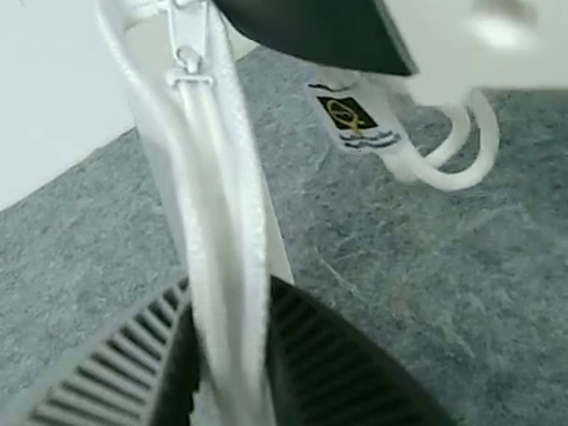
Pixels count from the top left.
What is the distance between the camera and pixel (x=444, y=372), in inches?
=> The depth is 10.4 in.
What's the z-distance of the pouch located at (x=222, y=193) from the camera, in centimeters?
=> Close to 12.4 cm.
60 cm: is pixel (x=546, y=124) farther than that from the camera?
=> no
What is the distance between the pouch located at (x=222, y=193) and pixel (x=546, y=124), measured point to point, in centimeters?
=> It's about 23.5 cm.
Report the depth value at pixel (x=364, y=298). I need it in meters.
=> The camera is 0.294 m from pixel (x=364, y=298).
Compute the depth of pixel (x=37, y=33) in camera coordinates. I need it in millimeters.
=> Its depth is about 456 mm.
